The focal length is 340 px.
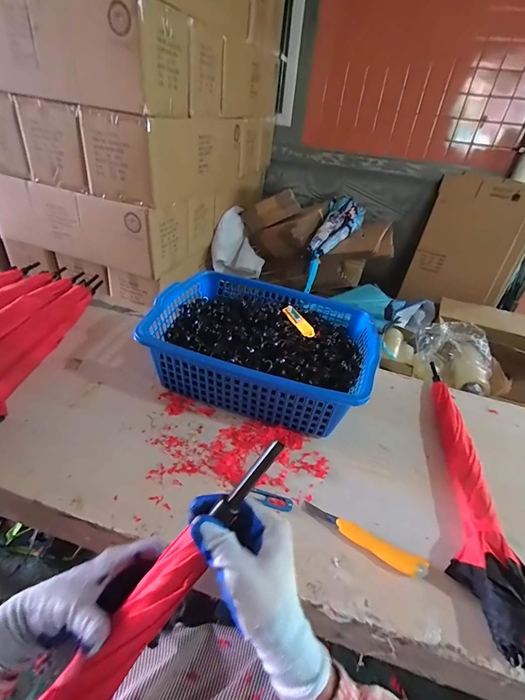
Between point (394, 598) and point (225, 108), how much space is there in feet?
5.266

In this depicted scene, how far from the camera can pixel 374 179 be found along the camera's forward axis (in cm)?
193.2

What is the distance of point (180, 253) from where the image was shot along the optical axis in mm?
1367

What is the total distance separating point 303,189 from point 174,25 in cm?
120.2

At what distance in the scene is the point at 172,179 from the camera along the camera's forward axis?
114.5 cm

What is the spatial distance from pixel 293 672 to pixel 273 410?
44.4cm

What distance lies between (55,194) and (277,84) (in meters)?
1.274

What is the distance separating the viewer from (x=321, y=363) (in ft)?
2.258

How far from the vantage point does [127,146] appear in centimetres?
103.8

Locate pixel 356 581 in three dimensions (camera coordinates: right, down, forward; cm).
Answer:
(14.0, 34.6, 50.7)

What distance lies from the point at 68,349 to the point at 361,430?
2.340ft

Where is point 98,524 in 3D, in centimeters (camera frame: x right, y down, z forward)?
(-25.3, 27.0, 52.4)

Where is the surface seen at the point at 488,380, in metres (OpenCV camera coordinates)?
(0.855, 0.117, 1.282)

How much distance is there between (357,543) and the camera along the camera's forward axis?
543 mm

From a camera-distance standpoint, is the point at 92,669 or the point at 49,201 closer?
the point at 92,669

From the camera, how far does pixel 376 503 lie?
2.038ft

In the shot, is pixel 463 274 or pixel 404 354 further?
pixel 463 274

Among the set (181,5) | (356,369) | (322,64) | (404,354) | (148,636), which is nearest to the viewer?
(148,636)

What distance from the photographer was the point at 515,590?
466mm

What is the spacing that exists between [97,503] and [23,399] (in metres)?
0.299

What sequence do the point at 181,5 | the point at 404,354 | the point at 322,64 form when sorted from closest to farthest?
the point at 181,5, the point at 404,354, the point at 322,64

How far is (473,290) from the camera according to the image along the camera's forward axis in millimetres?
1841
